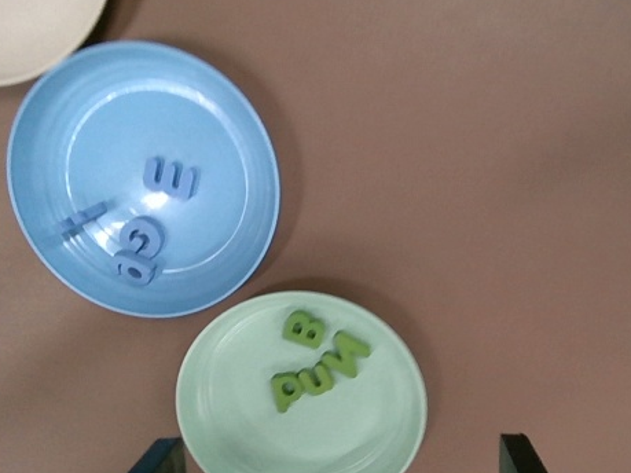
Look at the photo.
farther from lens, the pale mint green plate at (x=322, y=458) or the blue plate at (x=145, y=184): the pale mint green plate
